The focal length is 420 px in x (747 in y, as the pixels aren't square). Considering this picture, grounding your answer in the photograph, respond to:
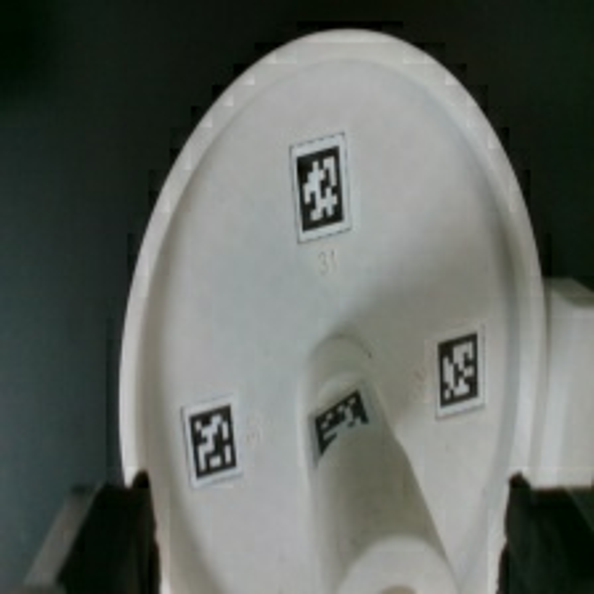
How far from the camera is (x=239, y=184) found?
0.626 ft

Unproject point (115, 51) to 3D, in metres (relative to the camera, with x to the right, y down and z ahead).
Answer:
(-0.080, -0.058, 0.181)

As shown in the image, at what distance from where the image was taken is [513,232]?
199mm

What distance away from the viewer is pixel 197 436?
209 mm

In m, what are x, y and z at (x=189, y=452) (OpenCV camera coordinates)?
(-0.056, 0.045, 0.210)

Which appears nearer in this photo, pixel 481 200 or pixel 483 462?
pixel 481 200

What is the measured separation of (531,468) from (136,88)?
0.715ft

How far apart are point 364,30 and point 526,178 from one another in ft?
0.299

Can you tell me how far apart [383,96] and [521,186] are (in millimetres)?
76

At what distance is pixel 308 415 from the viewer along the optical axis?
0.183m

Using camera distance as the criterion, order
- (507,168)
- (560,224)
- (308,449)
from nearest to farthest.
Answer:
(308,449), (507,168), (560,224)

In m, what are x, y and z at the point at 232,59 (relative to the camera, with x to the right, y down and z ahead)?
(-0.031, -0.058, 0.186)

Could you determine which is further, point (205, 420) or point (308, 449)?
point (205, 420)

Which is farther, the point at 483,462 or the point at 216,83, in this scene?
the point at 483,462

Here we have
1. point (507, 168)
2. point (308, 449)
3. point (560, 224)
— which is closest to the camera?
point (308, 449)

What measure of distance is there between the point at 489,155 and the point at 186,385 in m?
0.154

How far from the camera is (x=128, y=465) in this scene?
19.5 centimetres

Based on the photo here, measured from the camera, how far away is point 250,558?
0.730 ft

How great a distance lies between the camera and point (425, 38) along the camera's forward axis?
0.192m

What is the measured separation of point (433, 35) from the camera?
19.2cm

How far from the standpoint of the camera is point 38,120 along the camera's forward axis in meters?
0.182

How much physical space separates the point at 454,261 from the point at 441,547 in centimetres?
10.0

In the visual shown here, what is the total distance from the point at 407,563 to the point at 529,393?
0.413 ft
